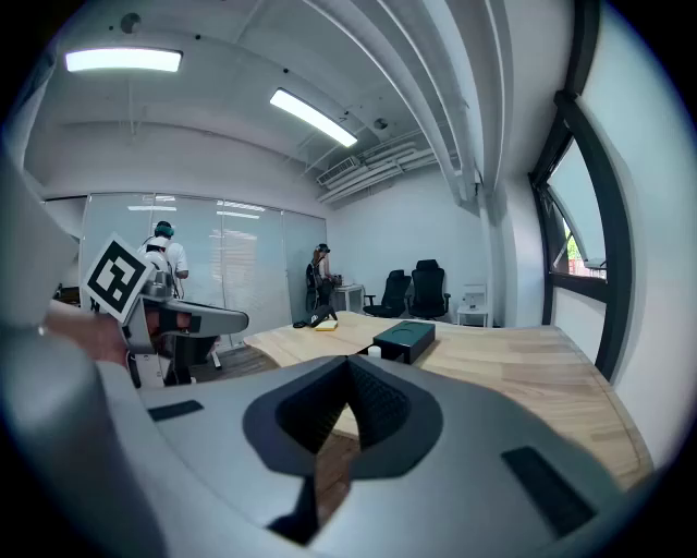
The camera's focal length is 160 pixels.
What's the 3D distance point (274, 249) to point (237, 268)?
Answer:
0.77 meters.
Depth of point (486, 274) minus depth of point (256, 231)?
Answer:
-0.57 meters.
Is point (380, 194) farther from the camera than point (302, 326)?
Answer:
Yes.
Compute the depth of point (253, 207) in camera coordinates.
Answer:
2.57 meters.
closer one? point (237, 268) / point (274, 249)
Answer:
Point (237, 268).
